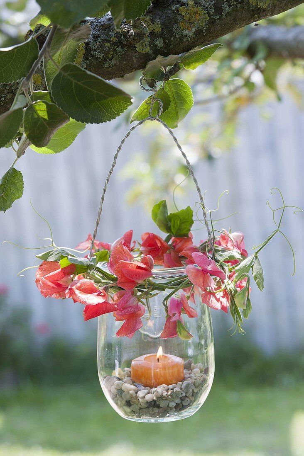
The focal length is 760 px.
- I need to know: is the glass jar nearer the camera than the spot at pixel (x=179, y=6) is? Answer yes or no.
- no
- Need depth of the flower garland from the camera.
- Somewhere near 57.5cm.
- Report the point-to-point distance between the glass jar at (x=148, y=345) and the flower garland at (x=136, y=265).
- Best guess: 8.4cm.
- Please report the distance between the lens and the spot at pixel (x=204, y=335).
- 63.7cm, roughly.
